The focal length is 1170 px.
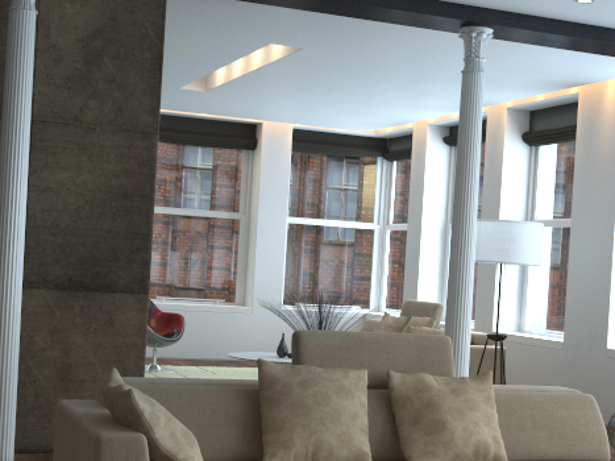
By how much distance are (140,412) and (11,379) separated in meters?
2.74

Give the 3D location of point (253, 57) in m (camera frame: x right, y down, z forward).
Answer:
(-0.49, -1.59, 10.85)

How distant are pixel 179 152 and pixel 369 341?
9.72m

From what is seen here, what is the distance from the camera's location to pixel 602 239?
10.3 metres

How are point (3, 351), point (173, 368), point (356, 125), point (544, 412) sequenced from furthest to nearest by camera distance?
point (356, 125) > point (173, 368) > point (3, 351) > point (544, 412)

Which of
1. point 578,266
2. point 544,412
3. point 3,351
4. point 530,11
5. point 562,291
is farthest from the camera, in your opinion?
point 562,291

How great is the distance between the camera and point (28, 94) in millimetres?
6830

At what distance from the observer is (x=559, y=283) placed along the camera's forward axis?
11524 millimetres

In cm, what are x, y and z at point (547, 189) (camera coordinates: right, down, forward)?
(246, -42, 1193)

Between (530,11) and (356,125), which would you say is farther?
(356,125)

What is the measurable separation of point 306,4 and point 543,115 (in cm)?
507

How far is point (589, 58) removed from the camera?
9163 millimetres

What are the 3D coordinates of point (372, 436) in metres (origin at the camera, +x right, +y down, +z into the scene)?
(0.29, 0.91, 5.12)

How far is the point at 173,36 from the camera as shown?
30.9 feet

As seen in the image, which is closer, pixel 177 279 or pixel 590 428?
pixel 590 428

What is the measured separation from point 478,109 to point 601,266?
3088 mm

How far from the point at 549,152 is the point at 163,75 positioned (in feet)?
13.0

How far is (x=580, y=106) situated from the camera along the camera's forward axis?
10.8 metres

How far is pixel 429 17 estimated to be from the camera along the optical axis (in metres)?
7.63

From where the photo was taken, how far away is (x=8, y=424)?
675 centimetres

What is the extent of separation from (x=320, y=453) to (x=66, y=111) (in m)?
3.23

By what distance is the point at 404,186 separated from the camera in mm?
15202

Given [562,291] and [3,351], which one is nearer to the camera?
[3,351]
